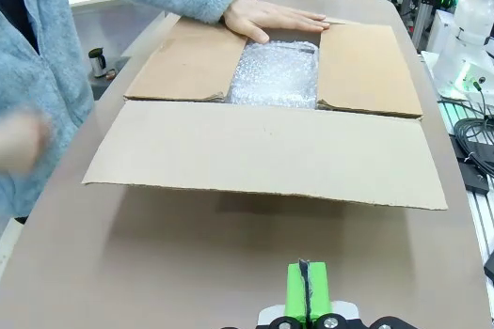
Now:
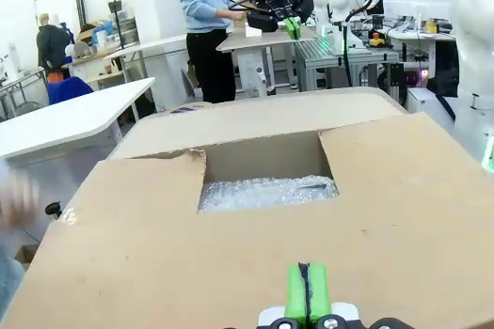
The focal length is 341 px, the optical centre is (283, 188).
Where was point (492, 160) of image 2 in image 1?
[465, 82]
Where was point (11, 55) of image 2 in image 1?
out of view
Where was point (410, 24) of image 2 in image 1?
out of view
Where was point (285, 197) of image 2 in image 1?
[293, 54]
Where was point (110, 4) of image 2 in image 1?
out of view
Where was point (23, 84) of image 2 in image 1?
out of view
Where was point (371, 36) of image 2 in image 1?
out of view
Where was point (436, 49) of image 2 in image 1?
out of view
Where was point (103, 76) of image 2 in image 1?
out of view
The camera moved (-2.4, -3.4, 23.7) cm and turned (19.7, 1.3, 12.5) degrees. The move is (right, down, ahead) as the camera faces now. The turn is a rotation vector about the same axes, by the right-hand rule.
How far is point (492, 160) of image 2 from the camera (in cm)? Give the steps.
In image 1: (465, 82)
Lens distortion: too large to triangulate
Estimated depth: about 64.9 cm
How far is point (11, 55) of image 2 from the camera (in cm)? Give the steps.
In image 1: out of view, so can't triangulate
Estimated depth: about 385.9 cm
